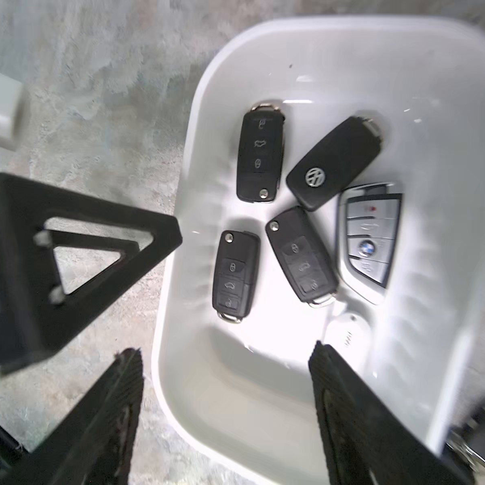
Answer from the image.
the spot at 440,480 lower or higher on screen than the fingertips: lower
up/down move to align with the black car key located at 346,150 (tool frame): up by 6 centimeters
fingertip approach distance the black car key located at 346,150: 13 centimeters
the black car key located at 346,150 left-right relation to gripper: right
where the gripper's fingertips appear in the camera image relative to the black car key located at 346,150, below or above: below
